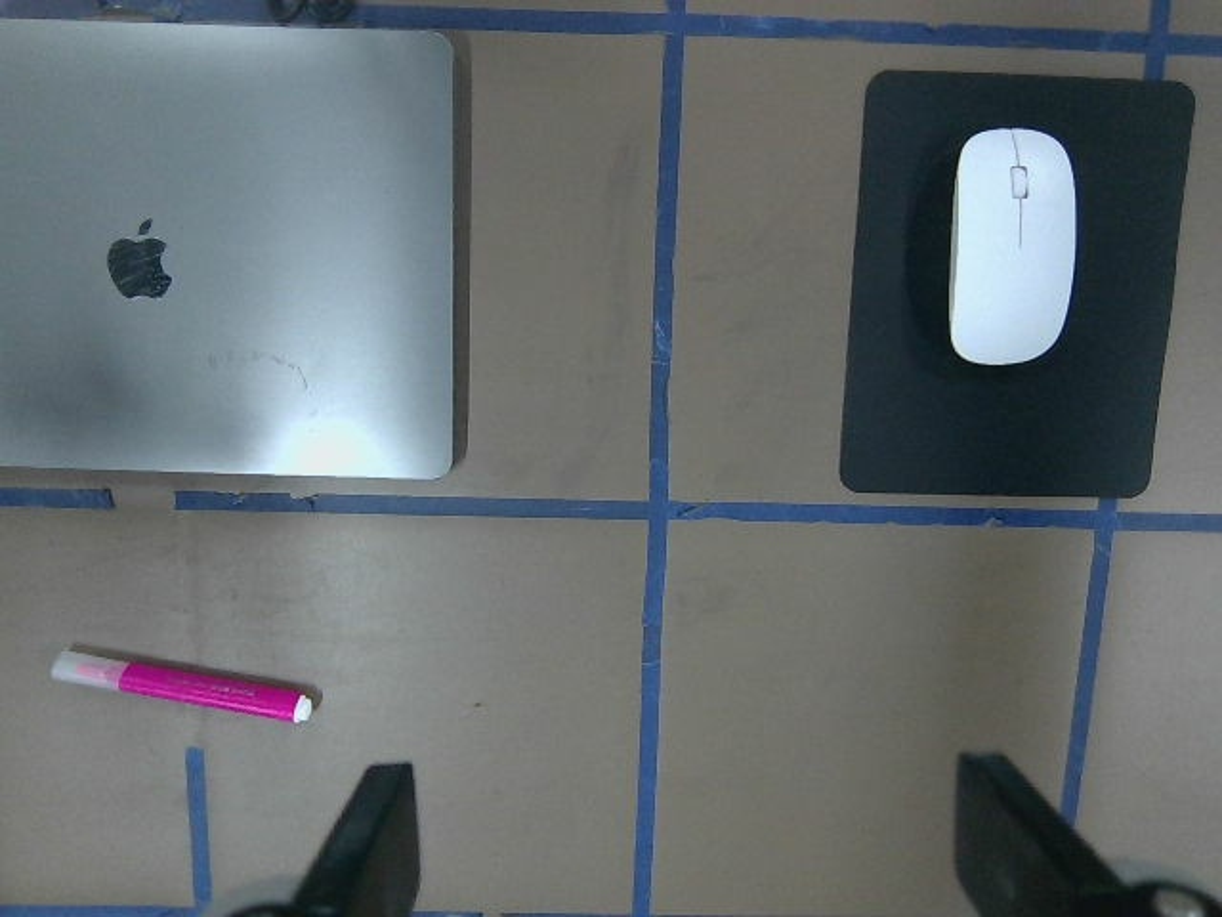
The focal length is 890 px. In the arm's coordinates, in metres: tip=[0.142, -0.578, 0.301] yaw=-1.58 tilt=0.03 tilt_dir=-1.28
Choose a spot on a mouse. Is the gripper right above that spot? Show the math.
Mouse: pixel (1016, 195)
Where the gripper would land: (629, 518)
Gap right in the image ~ 0.183 m
Gap up in the image ~ 0.153 m
Image right, in the arm's axes = (cos(yaw), sin(yaw)) = (cos(-1.58), sin(-1.58)) = (-0.009, -1.000)
Image up, in the arm's axes = (-sin(yaw), cos(yaw)) = (1.000, -0.009)
Move = gap right * image right + gap up * image up = 0.183 * (-0.009, -1.000) + 0.153 * (1.000, -0.009) = (0.151, -0.184) m
Target = tip + move = (0.142, -0.578) + (0.151, -0.184) = (0.293, -0.762) m
Distance to move = sqrt(0.151**2 + (-0.184)**2) = 0.238 m
Lined up (within 0.02 m)? 0.238 >= 0.02, so no
